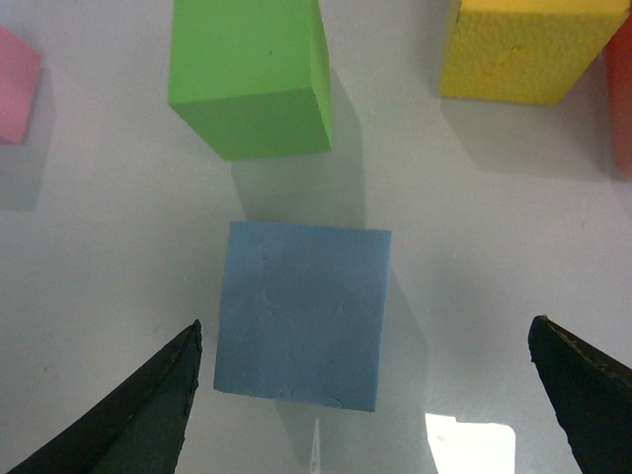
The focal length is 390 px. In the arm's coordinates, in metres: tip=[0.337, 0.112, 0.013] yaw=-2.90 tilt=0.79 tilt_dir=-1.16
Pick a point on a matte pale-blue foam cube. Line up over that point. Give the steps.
Matte pale-blue foam cube: pixel (301, 311)
Where the gripper would land: (355, 333)
Offset right in the image ~ -0.018 m
Offset up in the image ~ 0.007 m
Image right, in the arm's axes = (cos(yaw), sin(yaw)) = (cos(-2.90), sin(-2.90)) = (-0.971, -0.239)
Image up, in the arm's axes = (-sin(yaw), cos(yaw)) = (0.239, -0.971)
Move = offset right * image right + offset up * image up = -0.018 * (-0.971, -0.239) + 0.007 * (0.239, -0.971) = (0.019, -0.002) m
Goal = tip + move = (0.337, 0.112) + (0.019, -0.002) = (0.356, 0.110) m
Distance to move = sqrt(0.019**2 + (-0.002)**2) = 0.019 m
Lined up before the move (within 0.02 m)? 0.019 < 0.02, so yes
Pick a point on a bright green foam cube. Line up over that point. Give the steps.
Bright green foam cube: pixel (252, 74)
Where the gripper would land: (355, 333)
Offset right in the image ~ -0.039 m
Offset up in the image ~ 0.101 m
Image right, in the arm's axes = (cos(yaw), sin(yaw)) = (cos(-2.90), sin(-2.90)) = (-0.971, -0.239)
Image up, in the arm's axes = (-sin(yaw), cos(yaw)) = (0.239, -0.971)
Move = offset right * image right + offset up * image up = -0.039 * (-0.971, -0.239) + 0.101 * (0.239, -0.971) = (0.062, -0.089) m
Goal = tip + move = (0.337, 0.112) + (0.062, -0.089) = (0.399, 0.023) m
Distance to move = sqrt(0.062**2 + (-0.089)**2) = 0.108 m
Lined up before the move (within 0.02 m)? 0.108 >= 0.02, so no
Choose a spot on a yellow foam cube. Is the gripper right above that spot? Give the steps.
Yellow foam cube: pixel (523, 44)
Where the gripper would land: (355, 333)
Offset right in the image ~ 0.071 m
Offset up in the image ~ 0.118 m
Image right, in the arm's axes = (cos(yaw), sin(yaw)) = (cos(-2.90), sin(-2.90)) = (-0.971, -0.239)
Image up, in the arm's axes = (-sin(yaw), cos(yaw)) = (0.239, -0.971)
Move = offset right * image right + offset up * image up = 0.071 * (-0.971, -0.239) + 0.118 * (0.239, -0.971) = (-0.041, -0.132) m
Goal = tip + move = (0.337, 0.112) + (-0.041, -0.132) = (0.296, -0.020) m
Distance to move = sqrt((-0.041)**2 + (-0.132)**2) = 0.138 m
Lined up (within 0.02 m)? 0.138 >= 0.02, so no
